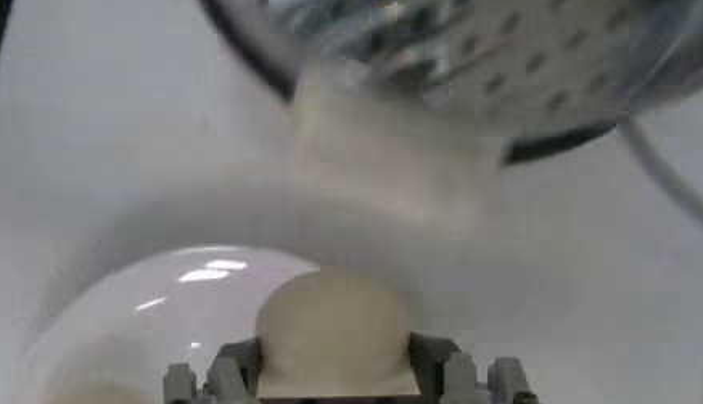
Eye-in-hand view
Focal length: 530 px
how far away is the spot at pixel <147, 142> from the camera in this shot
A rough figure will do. 39 cm
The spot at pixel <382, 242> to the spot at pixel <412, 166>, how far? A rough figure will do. 6 cm
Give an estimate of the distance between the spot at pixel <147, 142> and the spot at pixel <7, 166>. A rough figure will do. 10 cm
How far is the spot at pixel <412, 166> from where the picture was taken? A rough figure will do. 41 cm
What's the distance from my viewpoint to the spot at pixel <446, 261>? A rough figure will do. 41 cm
